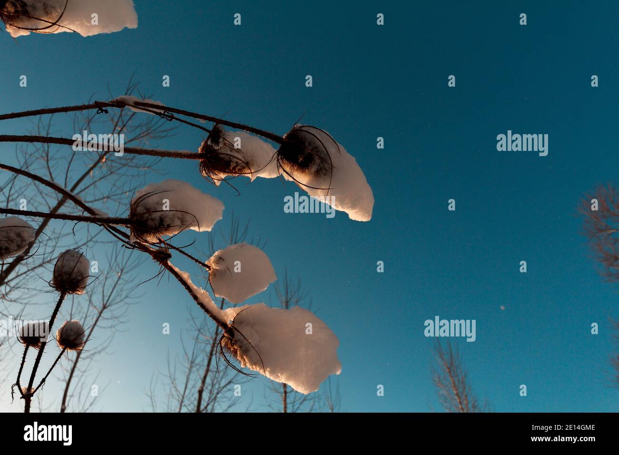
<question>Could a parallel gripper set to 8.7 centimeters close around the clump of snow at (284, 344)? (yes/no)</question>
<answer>Yes.</answer>
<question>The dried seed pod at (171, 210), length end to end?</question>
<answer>8.1 centimeters.</answer>
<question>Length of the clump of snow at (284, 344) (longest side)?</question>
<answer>10.4 centimeters.</answer>
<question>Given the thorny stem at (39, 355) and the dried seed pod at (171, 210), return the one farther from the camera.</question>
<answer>The thorny stem.</answer>
